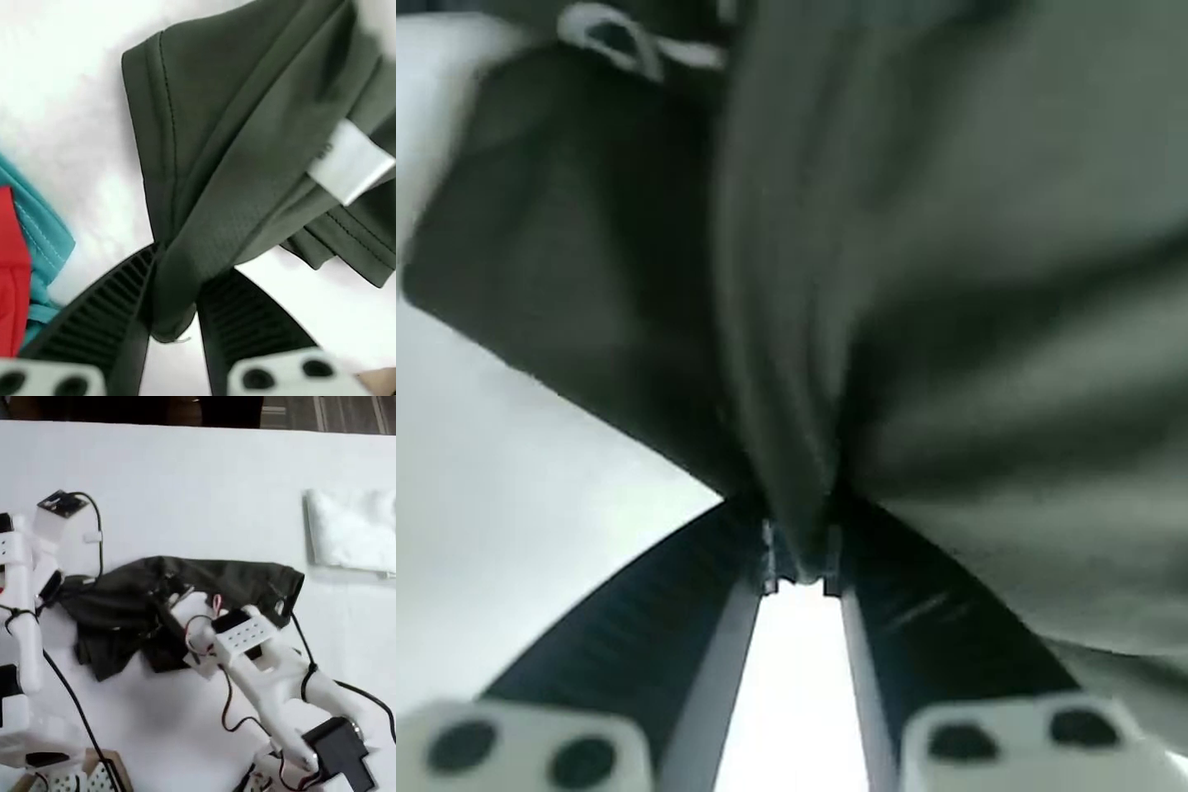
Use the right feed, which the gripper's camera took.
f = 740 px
<question>Less than 0.2 m from the camera: is that where the fabric at (x=1037, y=330) is? True or false?</question>
<answer>True.</answer>
<question>Less than 0.2 m from the camera: is that where the point at (x=620, y=55) is? True or false?</question>
<answer>True.</answer>
<question>Camera-wise, the point at (x=1095, y=677) or the point at (x=773, y=162), which is closer?</question>
<answer>The point at (x=773, y=162).</answer>
<question>is the point at (x=967, y=693) further away than 0.05 m from cam
True or false?</question>
<answer>True.</answer>
<question>Tell me how far into the scene the point at (x=1014, y=367) sits, measured from the camera. Measure in metres.</question>
<answer>0.118 m.</answer>
<question>camera to the point at (x=756, y=30) distance pls
Measure in metres.</question>
<answer>0.100 m.</answer>
<question>camera to the point at (x=888, y=163) distance pls
Measure in metres.</question>
<answer>0.112 m.</answer>
